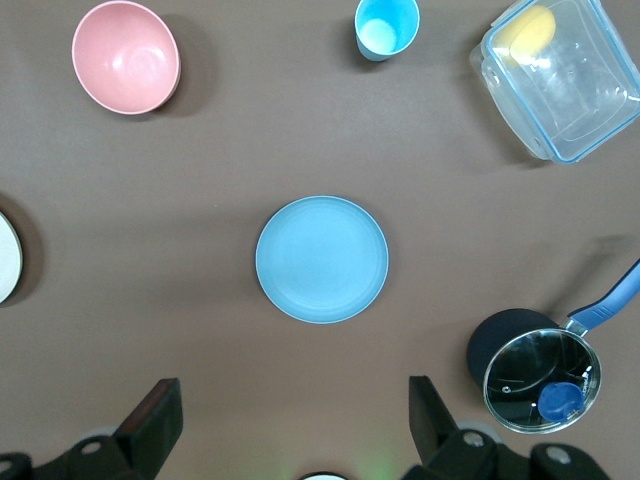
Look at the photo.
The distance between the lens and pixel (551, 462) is 4 inches.
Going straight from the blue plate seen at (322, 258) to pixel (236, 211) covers 6 inches.
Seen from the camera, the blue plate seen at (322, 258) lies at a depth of 24 inches.
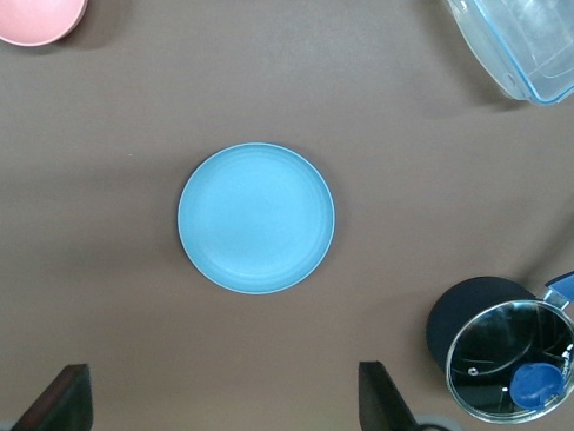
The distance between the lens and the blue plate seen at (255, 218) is 23 inches.
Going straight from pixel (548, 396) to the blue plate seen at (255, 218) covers 16 inches.
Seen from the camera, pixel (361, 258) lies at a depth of 25 inches.
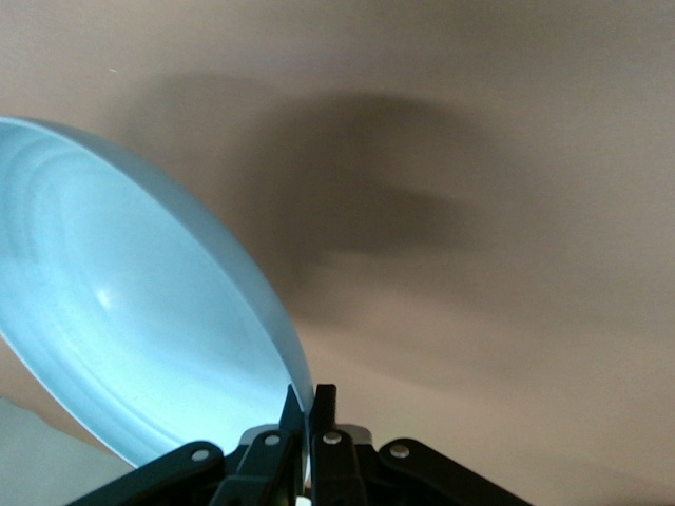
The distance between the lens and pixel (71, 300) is 8 inches.
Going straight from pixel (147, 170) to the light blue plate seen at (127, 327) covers 4 inches.
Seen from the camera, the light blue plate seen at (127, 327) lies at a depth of 8 inches.
